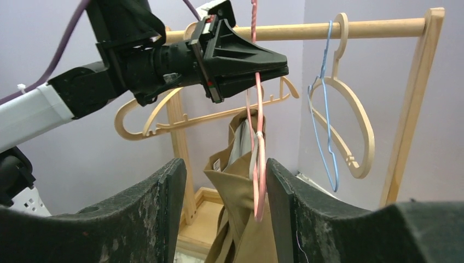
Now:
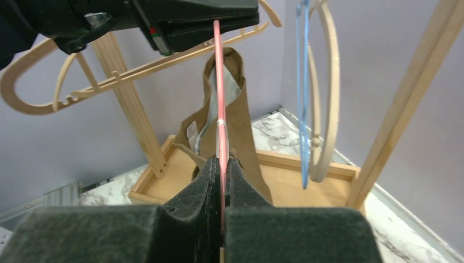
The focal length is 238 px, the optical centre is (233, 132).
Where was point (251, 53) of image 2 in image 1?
[275, 123]
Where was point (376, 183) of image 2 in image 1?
hidden
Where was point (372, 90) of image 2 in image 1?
[378, 150]
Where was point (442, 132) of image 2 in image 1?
[442, 181]
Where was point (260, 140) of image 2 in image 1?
hidden
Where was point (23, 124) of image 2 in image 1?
[92, 161]
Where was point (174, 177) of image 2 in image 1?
[203, 224]
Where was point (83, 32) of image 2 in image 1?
moved
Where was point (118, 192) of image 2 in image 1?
hidden
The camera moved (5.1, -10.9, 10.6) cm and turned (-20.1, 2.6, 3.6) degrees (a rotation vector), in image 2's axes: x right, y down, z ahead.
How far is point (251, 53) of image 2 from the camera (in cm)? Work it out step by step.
Same point in image 1: (275, 123)
Lens distortion: small
Corrected for the turn = (275, 123) rotated by (20.1, -2.6, -3.6) degrees = (263, 32)
Disparity in y = 32 - 53 = -21 px
Pixels from centre = 32 - 132 = -100 px
Depth = (focal length * move down - pixels from centre * move ahead) / disparity = (238 * (-10.9) - (-100) * 10.6) / (-21) = (-2594.2 - (-1060)) / (-21) = -1534.2 / (-21) = 73.1 cm
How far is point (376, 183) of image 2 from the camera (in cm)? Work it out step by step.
Same point in image 1: hidden, so can't triangulate
Estimated depth ~ 64.1 cm
